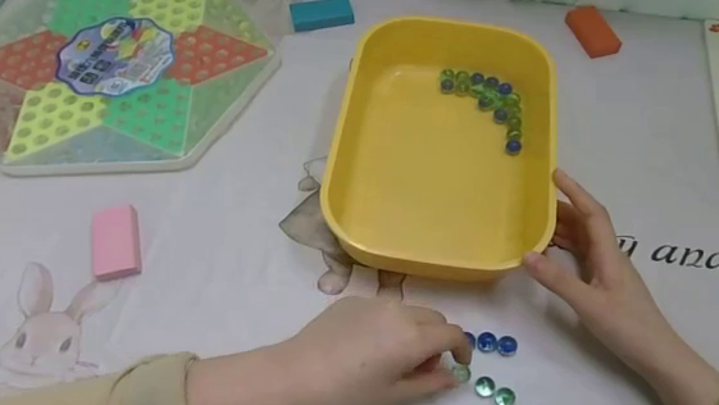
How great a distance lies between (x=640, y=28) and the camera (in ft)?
1.948

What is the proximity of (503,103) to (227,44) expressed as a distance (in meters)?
0.260

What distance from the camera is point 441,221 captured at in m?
0.474

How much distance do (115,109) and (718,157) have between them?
0.519 metres

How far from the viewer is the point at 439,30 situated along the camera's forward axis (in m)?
0.515

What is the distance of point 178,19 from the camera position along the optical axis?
587mm

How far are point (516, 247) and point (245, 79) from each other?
29.0 centimetres

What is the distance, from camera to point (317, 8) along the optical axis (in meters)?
0.603

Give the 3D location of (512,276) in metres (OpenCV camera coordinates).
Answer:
(0.114, 0.060, 0.455)

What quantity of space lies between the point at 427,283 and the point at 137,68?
333mm

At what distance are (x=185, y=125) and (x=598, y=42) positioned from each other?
38.7 cm

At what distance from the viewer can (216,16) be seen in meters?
0.590

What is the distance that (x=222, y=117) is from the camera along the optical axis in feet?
1.763

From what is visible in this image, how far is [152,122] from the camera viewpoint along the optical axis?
1.743 feet

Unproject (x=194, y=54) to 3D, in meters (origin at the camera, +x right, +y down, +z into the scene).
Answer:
(-0.153, -0.152, 0.568)

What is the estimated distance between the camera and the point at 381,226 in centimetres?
47.2

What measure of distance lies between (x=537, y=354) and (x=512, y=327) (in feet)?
0.084

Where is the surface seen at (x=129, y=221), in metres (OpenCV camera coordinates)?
(-0.177, 0.015, 0.485)
